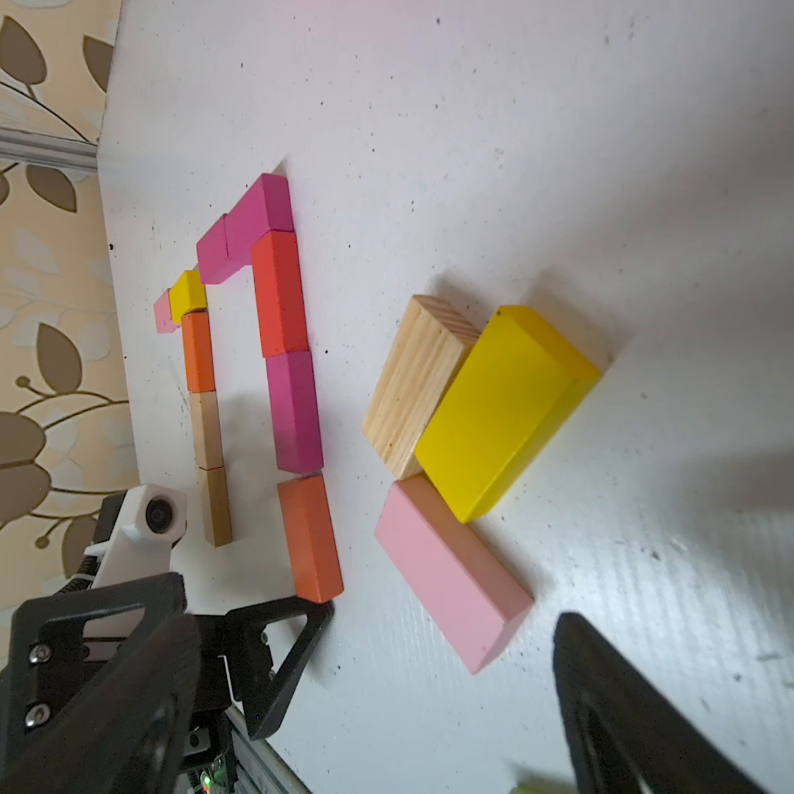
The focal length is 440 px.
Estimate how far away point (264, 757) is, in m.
0.333
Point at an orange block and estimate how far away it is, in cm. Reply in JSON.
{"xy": [308, 540], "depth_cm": 22.7}
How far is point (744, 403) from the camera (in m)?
0.095
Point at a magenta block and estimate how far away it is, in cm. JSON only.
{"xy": [294, 411], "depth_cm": 22.5}
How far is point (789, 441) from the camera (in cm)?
9.0
